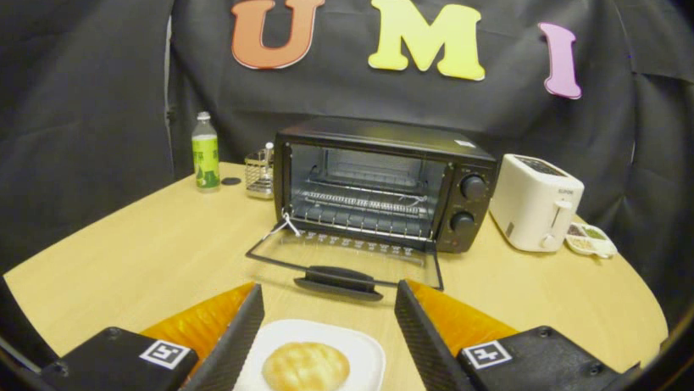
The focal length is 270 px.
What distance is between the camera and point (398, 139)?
1.326 ft

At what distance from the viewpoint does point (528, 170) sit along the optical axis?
415 millimetres

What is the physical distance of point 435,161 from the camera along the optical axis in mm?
371

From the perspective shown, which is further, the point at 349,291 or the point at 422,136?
the point at 422,136

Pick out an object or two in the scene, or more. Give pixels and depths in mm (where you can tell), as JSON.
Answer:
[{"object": "green-labelled bottle", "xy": [206, 153], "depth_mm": 540}, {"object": "white toaster", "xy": [535, 201], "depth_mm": 393}, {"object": "small wire rack", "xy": [259, 173]}, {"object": "little flat dish", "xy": [591, 240]}]

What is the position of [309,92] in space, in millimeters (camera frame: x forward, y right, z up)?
(726, -105, 337)

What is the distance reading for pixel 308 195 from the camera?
0.523 meters

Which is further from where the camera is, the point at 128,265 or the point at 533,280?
the point at 533,280

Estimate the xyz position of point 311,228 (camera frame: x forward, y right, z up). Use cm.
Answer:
(46.7, -6.1, -6.6)

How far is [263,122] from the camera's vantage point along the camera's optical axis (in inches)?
30.33

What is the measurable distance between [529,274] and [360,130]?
0.416 metres

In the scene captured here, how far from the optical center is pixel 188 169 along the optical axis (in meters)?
0.868

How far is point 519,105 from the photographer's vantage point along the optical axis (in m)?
0.658

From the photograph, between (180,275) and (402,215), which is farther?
(402,215)

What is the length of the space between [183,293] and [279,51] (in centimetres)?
76.4

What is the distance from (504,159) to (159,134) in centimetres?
103.4

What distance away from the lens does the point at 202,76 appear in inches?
28.22

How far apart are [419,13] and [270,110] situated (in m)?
0.579
